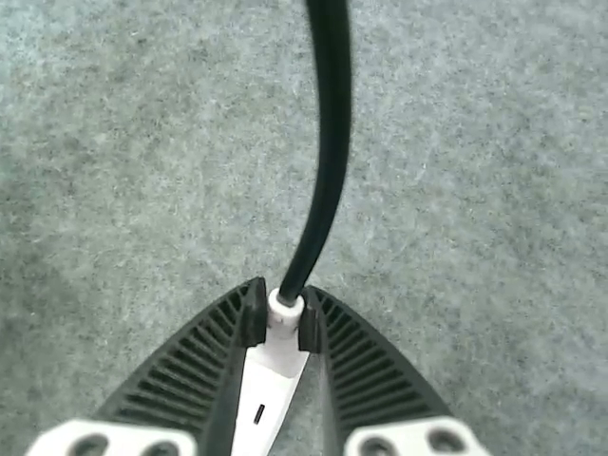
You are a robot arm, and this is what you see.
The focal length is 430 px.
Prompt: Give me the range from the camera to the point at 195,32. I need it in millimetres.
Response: Approx. 211 millimetres

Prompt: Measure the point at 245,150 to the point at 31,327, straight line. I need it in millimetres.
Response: Approx. 113 millimetres

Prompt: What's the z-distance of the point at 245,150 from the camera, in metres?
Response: Approx. 0.195 metres

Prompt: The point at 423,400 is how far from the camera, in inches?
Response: Approx. 3.4 inches

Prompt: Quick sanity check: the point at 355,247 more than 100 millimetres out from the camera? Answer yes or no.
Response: Yes

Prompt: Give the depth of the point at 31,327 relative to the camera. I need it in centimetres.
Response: Approx. 17.1 centimetres

